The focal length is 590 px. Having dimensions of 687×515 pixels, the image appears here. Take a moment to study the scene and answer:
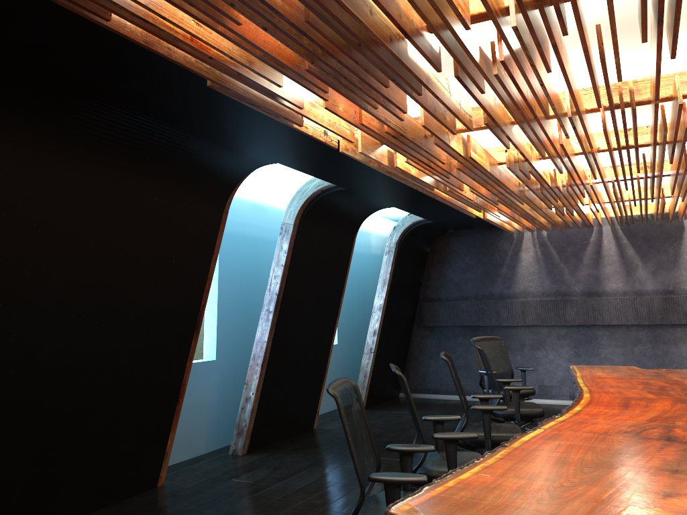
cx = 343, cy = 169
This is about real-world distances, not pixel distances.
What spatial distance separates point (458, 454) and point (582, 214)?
18.5 feet

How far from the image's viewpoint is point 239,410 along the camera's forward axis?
697 centimetres

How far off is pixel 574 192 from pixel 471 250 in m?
4.38

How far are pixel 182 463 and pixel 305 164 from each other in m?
3.67

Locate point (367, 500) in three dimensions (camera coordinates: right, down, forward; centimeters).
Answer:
(14, 186, 331)

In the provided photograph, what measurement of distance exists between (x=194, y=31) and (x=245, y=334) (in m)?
5.92

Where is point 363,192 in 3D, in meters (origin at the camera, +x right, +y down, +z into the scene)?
(0.24, 0.28, 7.24)

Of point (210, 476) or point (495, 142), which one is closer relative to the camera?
point (210, 476)

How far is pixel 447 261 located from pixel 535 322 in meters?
1.90

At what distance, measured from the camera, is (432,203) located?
8128mm

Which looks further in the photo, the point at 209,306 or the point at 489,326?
the point at 489,326

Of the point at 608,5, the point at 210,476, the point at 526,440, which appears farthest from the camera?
the point at 210,476

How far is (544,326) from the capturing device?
10.2 metres

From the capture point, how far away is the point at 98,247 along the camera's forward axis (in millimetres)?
4660

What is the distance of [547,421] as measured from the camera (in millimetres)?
4218

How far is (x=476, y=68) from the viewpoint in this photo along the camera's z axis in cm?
325

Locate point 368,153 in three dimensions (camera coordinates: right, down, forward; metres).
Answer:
(0.22, -0.13, 5.05)

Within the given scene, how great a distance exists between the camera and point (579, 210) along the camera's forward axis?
865cm

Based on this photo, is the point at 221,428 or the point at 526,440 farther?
the point at 221,428

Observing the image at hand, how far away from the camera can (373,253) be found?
1208 centimetres

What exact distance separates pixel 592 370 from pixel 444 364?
3833mm

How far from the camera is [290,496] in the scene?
17.4 ft

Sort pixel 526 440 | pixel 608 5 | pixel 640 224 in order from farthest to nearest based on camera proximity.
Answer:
pixel 640 224 > pixel 526 440 > pixel 608 5
